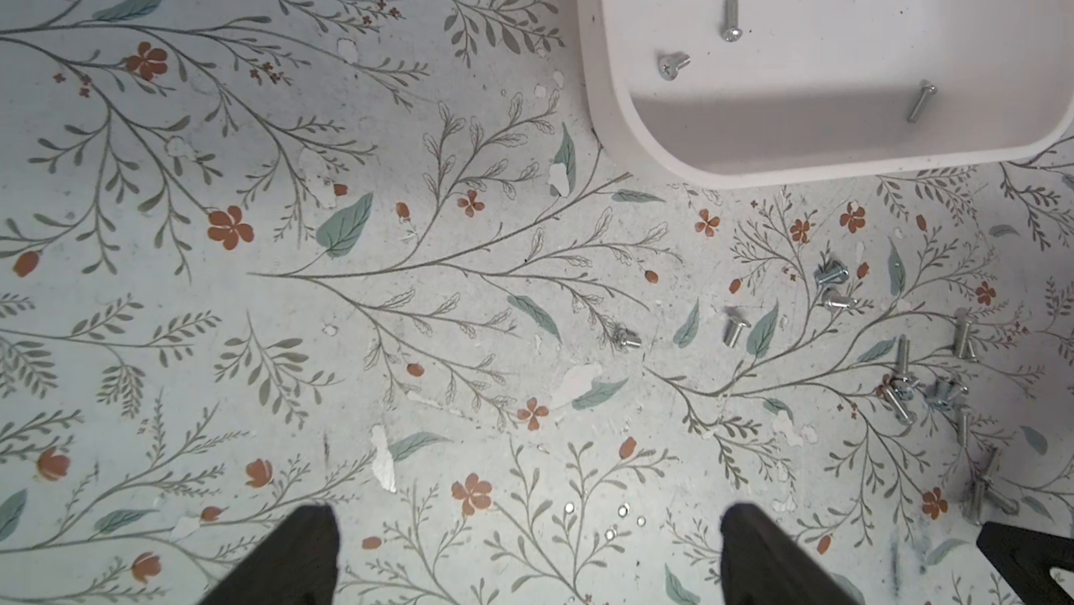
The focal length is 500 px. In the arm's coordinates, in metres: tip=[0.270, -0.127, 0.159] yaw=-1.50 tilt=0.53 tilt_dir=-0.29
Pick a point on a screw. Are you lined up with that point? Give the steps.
Screw: at (732, 33)
Going straight down, the gripper lands at: (476, 364)
Offset right in the image ~ 0.134 m
Offset up in the image ~ 0.160 m
Image right, in the arm's axes = (cos(yaw), sin(yaw)) = (cos(-1.50), sin(-1.50)) = (0.071, -0.997)
Image up, in the arm's axes = (-sin(yaw), cos(yaw)) = (0.997, 0.071)
Move = offset right * image right + offset up * image up = 0.134 * (0.071, -0.997) + 0.160 * (0.997, 0.071) = (0.169, -0.122) m
Goal = tip + move = (0.270, -0.127) + (0.169, -0.122) = (0.439, -0.249) m
Length of the move = sqrt(0.169**2 + (-0.122)**2) = 0.208 m
Lined up (within 0.02 m)? 0.208 >= 0.02, so no
